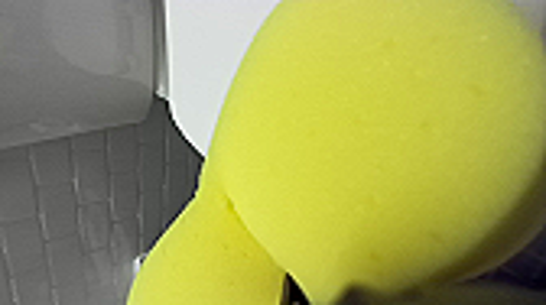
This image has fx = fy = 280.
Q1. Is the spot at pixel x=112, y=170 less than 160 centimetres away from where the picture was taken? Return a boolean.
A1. True

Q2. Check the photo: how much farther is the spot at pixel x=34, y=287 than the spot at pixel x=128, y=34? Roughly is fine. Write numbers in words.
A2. Twenty-three centimetres.

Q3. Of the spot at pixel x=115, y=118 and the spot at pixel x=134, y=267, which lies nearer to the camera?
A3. The spot at pixel x=115, y=118.

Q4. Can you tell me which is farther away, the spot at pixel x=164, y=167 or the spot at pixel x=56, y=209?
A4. The spot at pixel x=164, y=167.

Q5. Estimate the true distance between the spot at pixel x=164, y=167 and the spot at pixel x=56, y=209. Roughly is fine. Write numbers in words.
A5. Twenty-eight centimetres.

